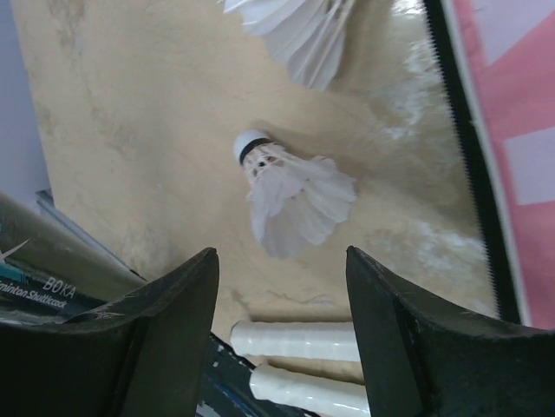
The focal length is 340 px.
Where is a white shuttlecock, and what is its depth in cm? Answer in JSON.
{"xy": [305, 201], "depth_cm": 22.7}
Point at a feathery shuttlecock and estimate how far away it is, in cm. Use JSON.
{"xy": [303, 30], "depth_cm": 14.6}
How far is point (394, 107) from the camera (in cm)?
17.7
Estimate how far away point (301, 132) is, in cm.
21.7
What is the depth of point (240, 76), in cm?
23.2
